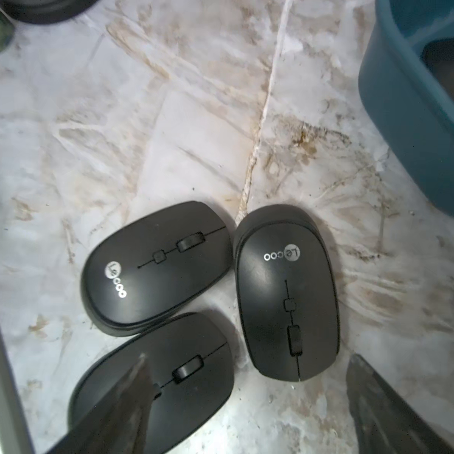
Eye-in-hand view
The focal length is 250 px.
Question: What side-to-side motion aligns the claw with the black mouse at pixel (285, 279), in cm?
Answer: Just about 2cm to the right.

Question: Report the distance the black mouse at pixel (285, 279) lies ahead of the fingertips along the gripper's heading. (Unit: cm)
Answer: 5cm or so.

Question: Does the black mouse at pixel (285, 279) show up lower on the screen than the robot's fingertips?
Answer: No.

